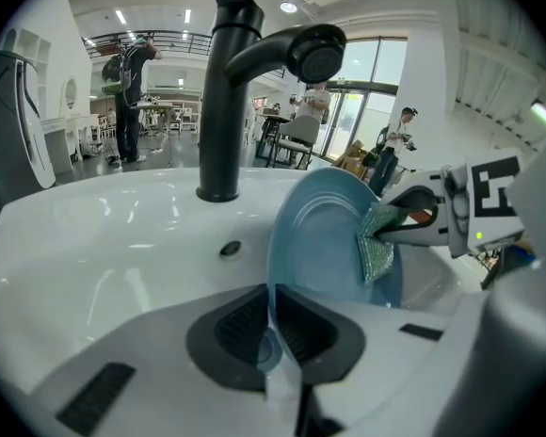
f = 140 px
the scrubber at pixel (377, 248) range from camera: 177 millimetres
pixel (174, 144) range from camera: 2277 millimetres
pixel (239, 143) range from camera: 123 millimetres
pixel (282, 121) range from camera: 1744 millimetres
pixel (261, 153) range from camera: 2428 millimetres
pixel (284, 86) range from camera: 4327 millimetres
pixel (209, 210) depth (from camera): 125 millimetres
distance camera to pixel (256, 190): 171 millimetres
